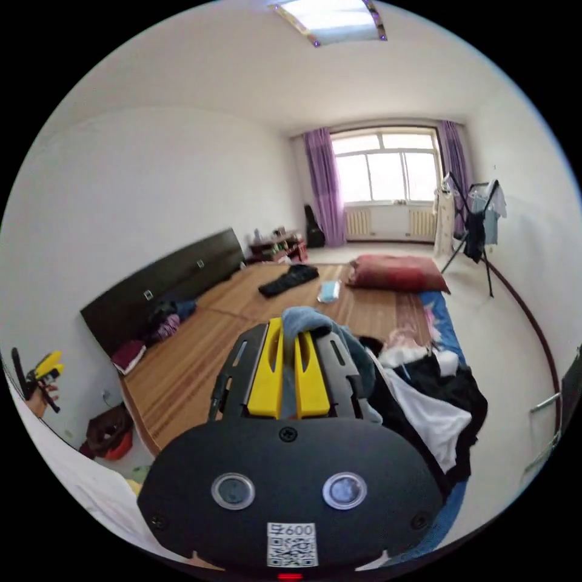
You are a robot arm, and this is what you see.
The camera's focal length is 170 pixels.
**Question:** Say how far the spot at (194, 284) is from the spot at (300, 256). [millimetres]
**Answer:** 1693 millimetres.

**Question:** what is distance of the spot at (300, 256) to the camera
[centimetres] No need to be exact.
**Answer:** 279 centimetres.

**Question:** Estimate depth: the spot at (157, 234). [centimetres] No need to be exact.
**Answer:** 140 centimetres.

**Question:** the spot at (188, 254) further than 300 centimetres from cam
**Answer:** Nope.

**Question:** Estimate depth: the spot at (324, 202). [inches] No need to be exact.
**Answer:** 143 inches.

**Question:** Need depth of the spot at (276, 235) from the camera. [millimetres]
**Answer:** 2669 millimetres.

